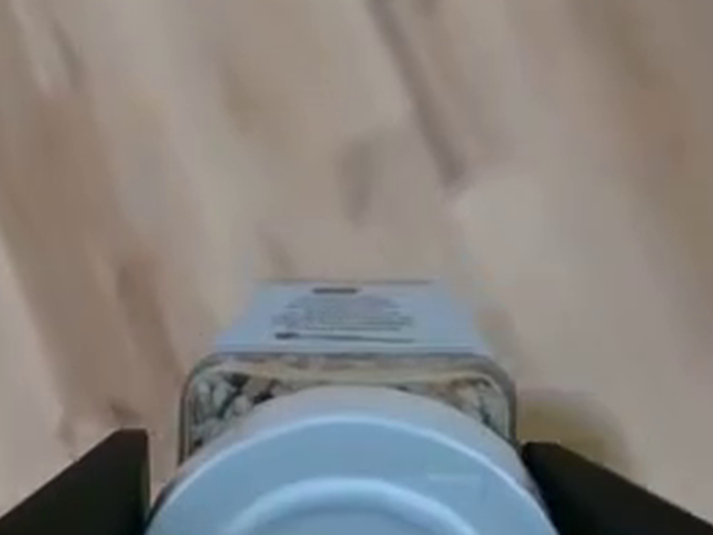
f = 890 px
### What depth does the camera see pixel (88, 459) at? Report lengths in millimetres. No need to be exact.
93

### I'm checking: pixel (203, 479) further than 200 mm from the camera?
No.

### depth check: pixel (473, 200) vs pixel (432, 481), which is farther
pixel (473, 200)

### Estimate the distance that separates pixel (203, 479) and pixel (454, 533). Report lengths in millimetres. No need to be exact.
25

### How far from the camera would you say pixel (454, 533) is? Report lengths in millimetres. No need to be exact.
84

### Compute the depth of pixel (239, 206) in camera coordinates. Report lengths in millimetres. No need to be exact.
347

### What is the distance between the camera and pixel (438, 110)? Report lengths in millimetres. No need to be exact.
346

